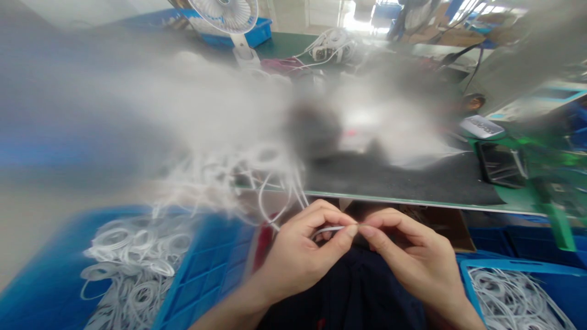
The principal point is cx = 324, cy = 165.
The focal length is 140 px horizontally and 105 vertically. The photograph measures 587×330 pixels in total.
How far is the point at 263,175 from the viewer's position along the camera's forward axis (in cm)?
30.2

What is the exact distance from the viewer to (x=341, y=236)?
158 mm

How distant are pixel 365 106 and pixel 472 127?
31.7 centimetres

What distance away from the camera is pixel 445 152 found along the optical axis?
1.172 ft

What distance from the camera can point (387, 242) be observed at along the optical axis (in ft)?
0.51

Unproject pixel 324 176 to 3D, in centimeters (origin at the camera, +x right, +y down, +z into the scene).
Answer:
(0.1, 3.2, 31.2)

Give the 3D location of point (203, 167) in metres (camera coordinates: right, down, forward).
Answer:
(-0.261, 0.007, 0.310)

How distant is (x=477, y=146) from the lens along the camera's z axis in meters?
0.38

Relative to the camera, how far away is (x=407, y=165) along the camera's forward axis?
0.34 metres

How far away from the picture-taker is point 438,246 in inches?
5.53

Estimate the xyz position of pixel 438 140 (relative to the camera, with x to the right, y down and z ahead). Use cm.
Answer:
(29.5, -8.5, 37.3)

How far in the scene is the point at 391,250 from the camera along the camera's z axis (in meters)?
0.15

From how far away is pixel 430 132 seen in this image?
0.39 m
